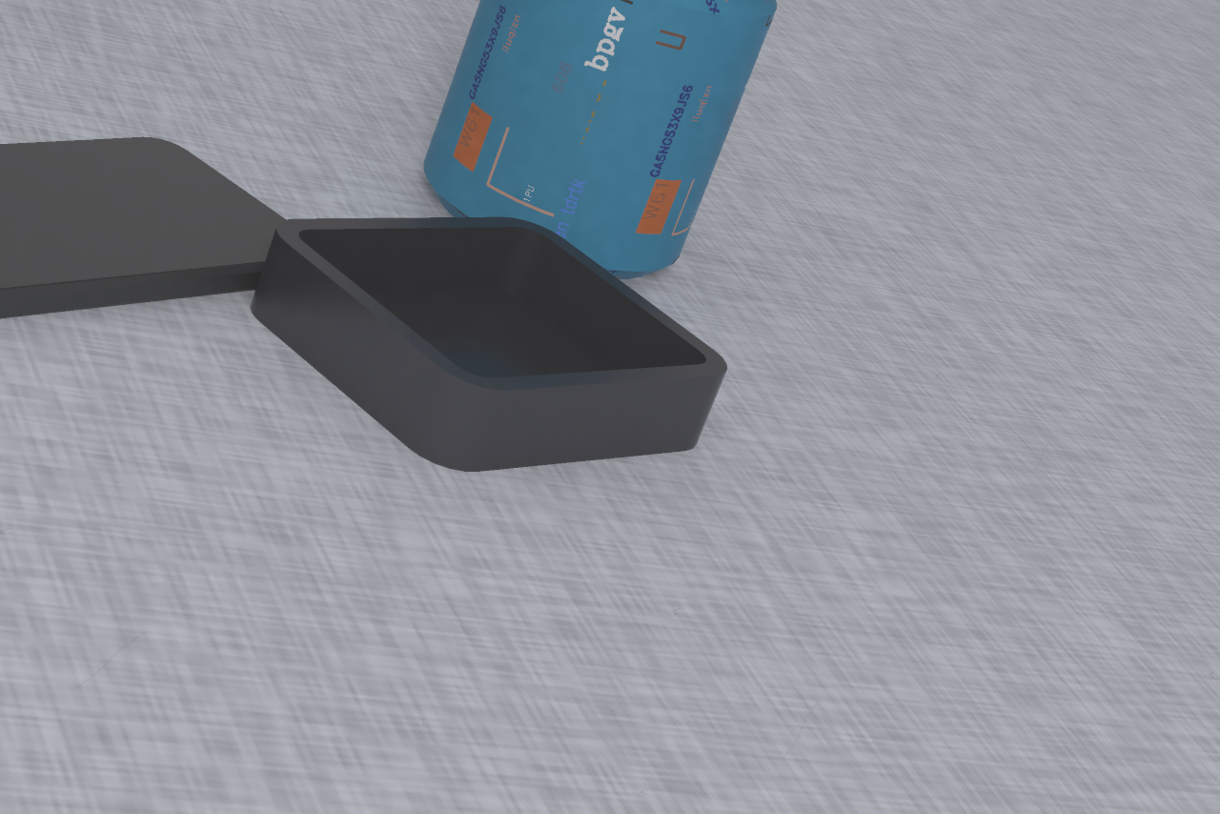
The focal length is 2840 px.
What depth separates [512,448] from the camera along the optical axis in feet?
2.284

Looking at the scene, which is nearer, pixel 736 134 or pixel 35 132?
pixel 35 132

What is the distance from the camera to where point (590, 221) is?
2.694 feet

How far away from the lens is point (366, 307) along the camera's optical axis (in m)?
0.698

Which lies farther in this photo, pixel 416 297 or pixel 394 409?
pixel 416 297

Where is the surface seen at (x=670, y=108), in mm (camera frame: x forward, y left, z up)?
(811, -17, 85)

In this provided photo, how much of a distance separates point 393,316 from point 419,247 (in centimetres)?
6.7

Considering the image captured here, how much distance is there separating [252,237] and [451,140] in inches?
3.99

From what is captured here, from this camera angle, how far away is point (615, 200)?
82.0 centimetres

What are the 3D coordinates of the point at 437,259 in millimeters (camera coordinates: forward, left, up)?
(770, 47, 40)

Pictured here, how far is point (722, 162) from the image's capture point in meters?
0.981

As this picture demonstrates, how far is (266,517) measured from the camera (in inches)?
24.91

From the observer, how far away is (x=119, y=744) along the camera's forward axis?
532mm

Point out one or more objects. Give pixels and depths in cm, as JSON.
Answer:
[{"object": "tray", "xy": [487, 328], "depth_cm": 76.7}]

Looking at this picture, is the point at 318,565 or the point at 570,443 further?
the point at 570,443

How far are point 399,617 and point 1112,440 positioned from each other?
32.6 cm

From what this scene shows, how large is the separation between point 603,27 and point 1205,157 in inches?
19.72

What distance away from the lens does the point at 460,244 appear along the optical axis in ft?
2.536
